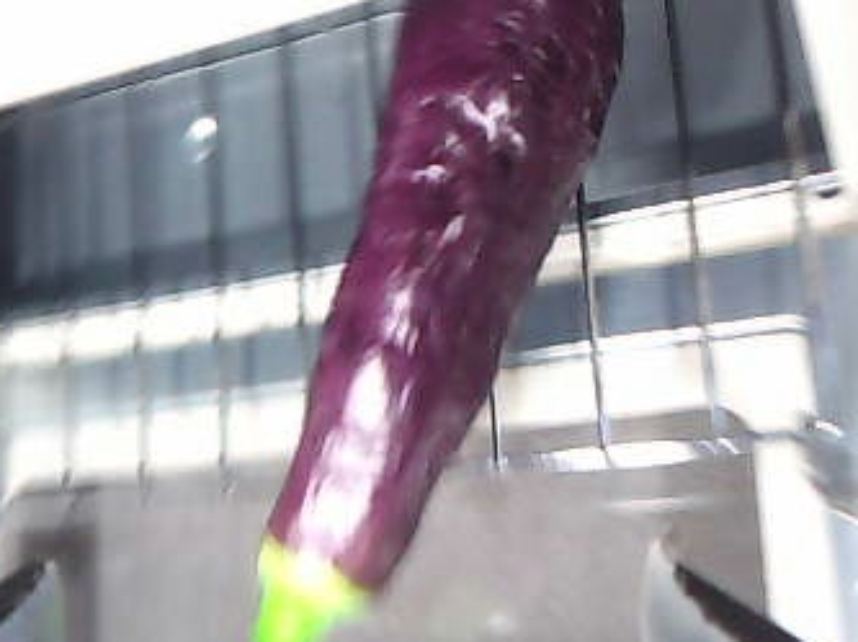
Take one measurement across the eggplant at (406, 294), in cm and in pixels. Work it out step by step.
True size ≈ 3.6 cm
Opposite edges: (340, 277), (512, 323)
Size in pixels = √((512 − 340)² + (323 − 277)²) = 178 px
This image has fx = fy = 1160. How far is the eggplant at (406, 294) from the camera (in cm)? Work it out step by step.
Depth = focal length × true size / size in pixels = 1160 × 3.6 / 178 = 23.5 cm
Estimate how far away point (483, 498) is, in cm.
33.0
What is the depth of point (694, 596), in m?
0.121
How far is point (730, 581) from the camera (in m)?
0.298
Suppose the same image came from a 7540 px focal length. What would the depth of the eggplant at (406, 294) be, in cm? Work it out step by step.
Depth = focal length × true size / size in pixels = 7540 × 3.6 / 178 = 152.5 cm
